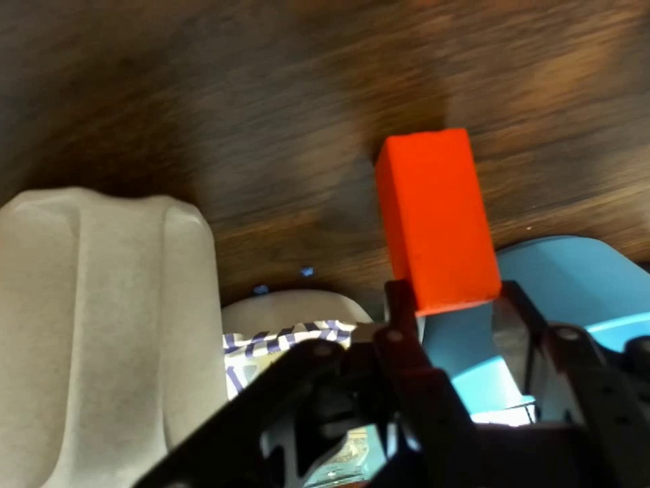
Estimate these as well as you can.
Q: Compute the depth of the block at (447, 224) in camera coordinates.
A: Roughly 15.9 cm.
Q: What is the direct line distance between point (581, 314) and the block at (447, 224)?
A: Just about 11.0 cm.
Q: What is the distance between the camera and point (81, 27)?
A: The camera is 12.9 cm from point (81, 27).
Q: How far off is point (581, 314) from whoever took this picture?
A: Looks like 22.3 cm.
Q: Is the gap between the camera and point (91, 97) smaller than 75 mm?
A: no
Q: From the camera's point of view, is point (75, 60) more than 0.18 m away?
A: no
